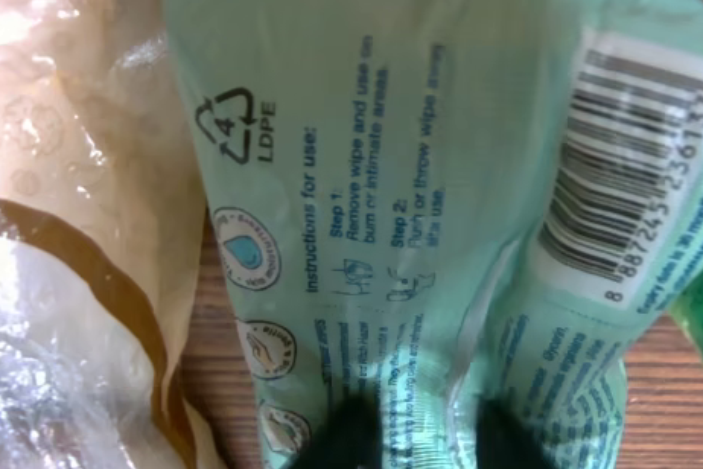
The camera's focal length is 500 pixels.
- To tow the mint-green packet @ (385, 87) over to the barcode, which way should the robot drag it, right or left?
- Right
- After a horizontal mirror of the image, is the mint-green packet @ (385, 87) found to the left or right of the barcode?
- Right
